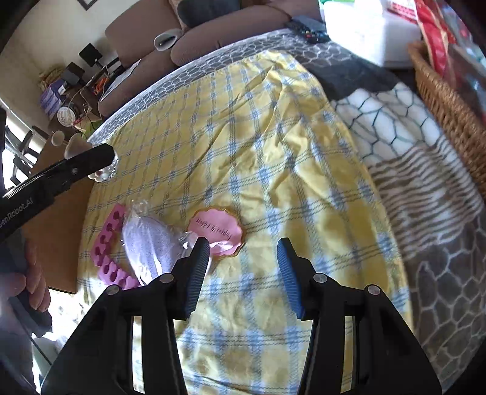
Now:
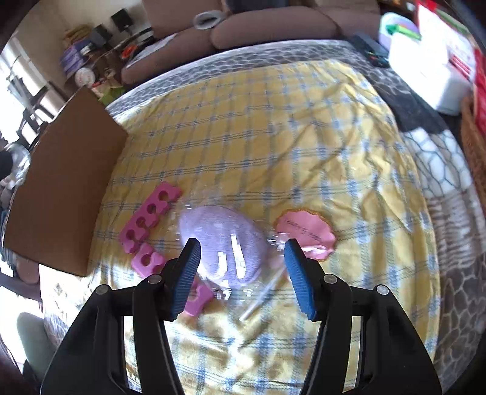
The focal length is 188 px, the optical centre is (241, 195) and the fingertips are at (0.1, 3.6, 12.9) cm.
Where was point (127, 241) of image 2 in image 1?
[95, 257]
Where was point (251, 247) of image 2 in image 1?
[165, 249]
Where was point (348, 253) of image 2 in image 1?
[259, 245]
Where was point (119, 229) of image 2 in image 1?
[90, 248]
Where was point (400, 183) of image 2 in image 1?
[321, 157]
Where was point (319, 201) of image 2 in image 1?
[228, 196]
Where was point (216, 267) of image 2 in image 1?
[143, 269]
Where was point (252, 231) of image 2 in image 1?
[166, 234]
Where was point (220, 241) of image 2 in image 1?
[143, 246]
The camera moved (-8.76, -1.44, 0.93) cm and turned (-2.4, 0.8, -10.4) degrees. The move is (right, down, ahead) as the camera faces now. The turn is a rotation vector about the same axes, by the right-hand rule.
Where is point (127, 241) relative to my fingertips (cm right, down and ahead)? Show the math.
In image 1: (95, 257)
Lens distortion: too large to triangulate
Depth by eye ≈ 18.7 cm
Right of the camera ≈ -13.4 cm
Down from the camera ≈ 5.4 cm
From the fingertips = (right, down, depth) - fingertips = (-13.4, 5.4, 18.7) - (0.1, 3.6, 12.9) = (-13.5, 1.8, 5.8) cm
Between the fingers? no
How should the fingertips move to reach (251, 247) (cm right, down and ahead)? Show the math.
In image 1: (165, 249)
Lens distortion: too large to triangulate
Depth by eye ≈ 15.0 cm
Right of the camera = (x - centre x) * depth / focal length = (251 - 241) * 15.0 / 188 = 0.8 cm
Down from the camera = (y - centre y) * depth / focal length = (247 - 195) * 15.0 / 188 = 4.1 cm
From the fingertips = (right, down, depth) - fingertips = (0.8, 4.1, 15.0) - (0.1, 3.6, 12.9) = (0.7, 0.5, 2.1) cm
Between the fingers? no
